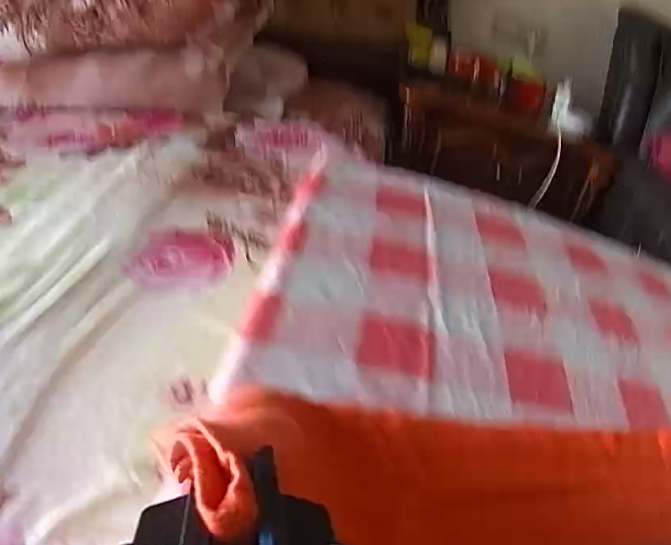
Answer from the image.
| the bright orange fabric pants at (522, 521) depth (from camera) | 224 mm |
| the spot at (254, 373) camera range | 301 mm |
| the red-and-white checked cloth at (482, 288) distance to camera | 427 mm |
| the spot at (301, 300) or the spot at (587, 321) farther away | The spot at (587, 321) |
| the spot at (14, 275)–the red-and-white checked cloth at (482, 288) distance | 511 mm |
